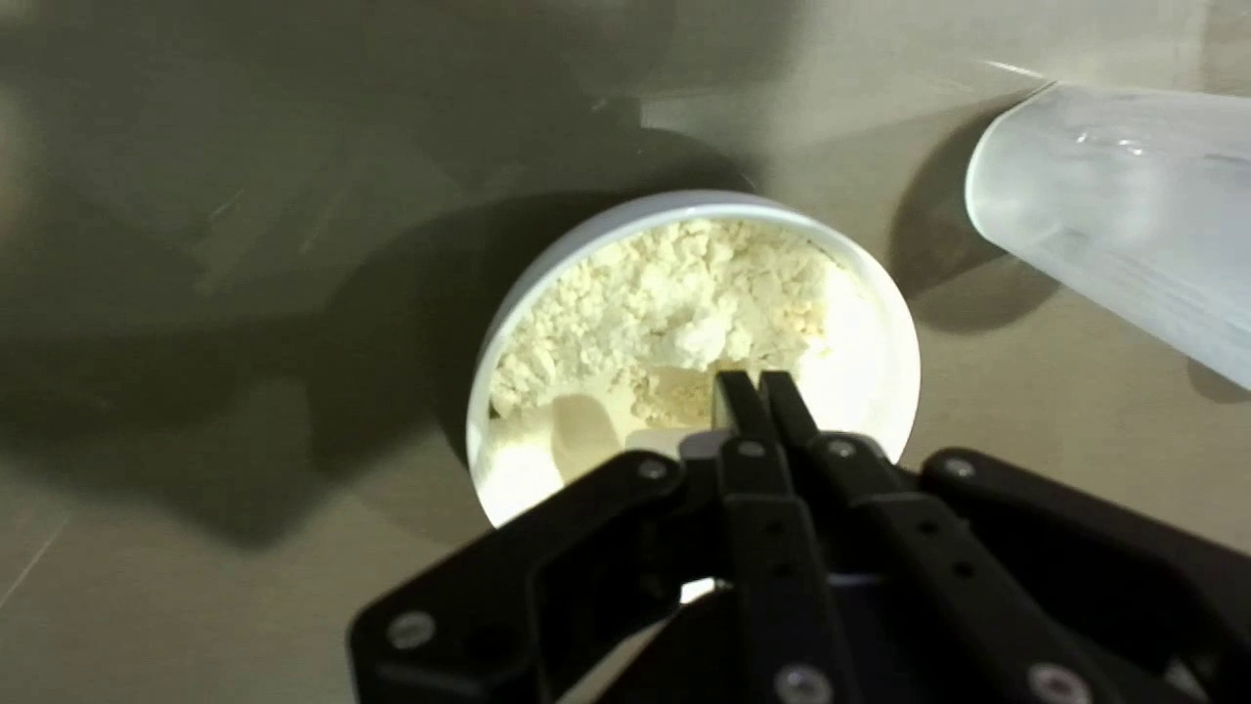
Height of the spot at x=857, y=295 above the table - 66 millimeters
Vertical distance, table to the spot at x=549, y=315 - 56 millimeters
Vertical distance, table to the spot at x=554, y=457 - 65 millimeters
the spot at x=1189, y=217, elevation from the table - 106 millimeters
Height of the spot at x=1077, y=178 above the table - 59 millimeters
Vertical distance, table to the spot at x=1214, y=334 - 124 millimeters
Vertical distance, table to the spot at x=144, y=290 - 0 millimeters
